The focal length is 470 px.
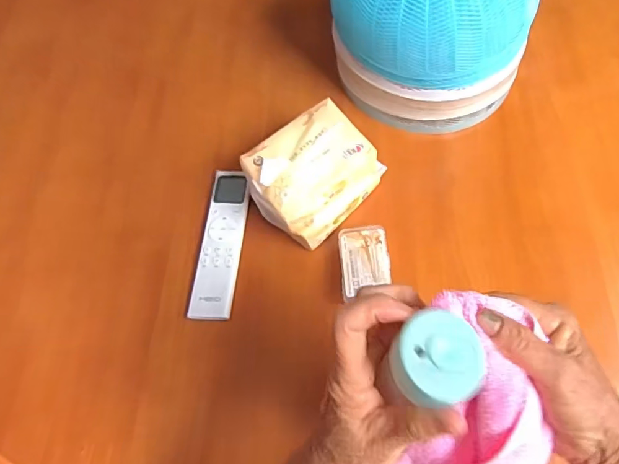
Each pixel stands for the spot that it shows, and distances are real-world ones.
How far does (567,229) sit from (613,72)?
25.4cm

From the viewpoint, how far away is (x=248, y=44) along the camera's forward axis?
0.661 meters

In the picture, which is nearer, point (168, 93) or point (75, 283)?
point (75, 283)

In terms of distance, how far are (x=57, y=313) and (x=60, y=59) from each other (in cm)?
34.0

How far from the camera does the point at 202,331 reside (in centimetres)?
53.4

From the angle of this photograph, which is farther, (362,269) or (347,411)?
(362,269)

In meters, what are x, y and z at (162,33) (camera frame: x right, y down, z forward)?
(-0.205, -0.286, 0.675)

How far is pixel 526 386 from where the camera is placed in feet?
0.852

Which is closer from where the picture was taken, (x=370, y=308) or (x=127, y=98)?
(x=370, y=308)

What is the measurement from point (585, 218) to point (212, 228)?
43.9 cm

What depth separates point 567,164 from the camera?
53.5 centimetres

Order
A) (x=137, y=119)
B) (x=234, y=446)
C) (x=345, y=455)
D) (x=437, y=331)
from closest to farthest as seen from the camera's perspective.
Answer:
(x=437, y=331) → (x=345, y=455) → (x=234, y=446) → (x=137, y=119)

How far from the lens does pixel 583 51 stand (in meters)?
0.583

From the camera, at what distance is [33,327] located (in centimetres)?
56.4

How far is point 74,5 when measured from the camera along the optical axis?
709mm

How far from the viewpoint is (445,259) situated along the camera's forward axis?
0.529 meters

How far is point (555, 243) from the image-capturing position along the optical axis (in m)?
0.509

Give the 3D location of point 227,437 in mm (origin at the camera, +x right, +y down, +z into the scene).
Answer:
(-74, 196, 499)

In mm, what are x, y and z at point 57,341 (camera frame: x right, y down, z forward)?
(-260, 111, 559)

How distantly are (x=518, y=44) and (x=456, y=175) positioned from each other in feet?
0.554

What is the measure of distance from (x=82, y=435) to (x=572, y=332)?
476 millimetres

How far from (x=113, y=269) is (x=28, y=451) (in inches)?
7.22

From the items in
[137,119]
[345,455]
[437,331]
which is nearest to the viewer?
[437,331]
